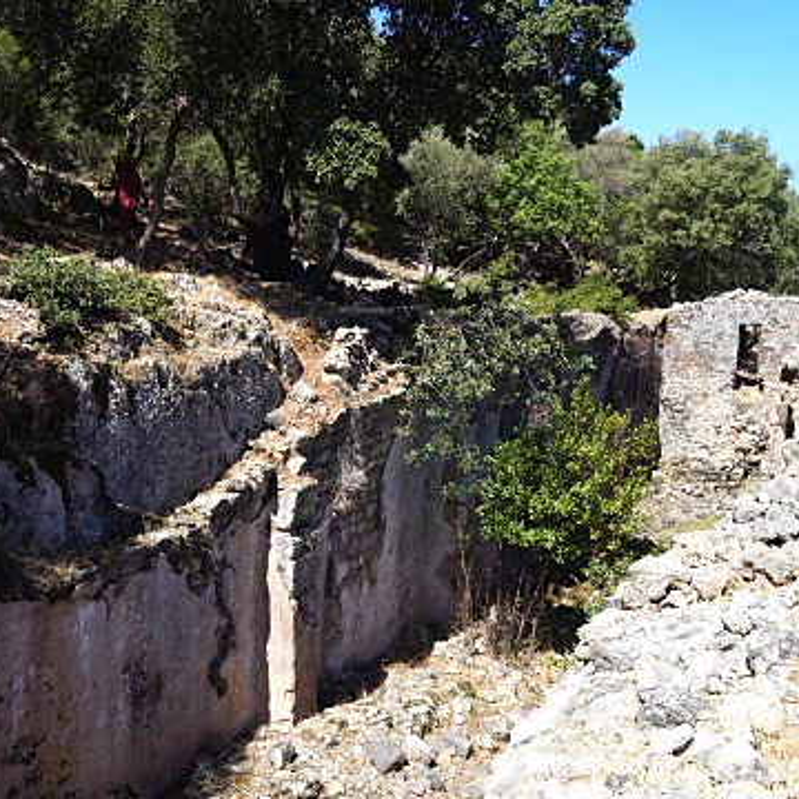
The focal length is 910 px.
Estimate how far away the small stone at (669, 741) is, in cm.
496.1
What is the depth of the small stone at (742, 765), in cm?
460.2
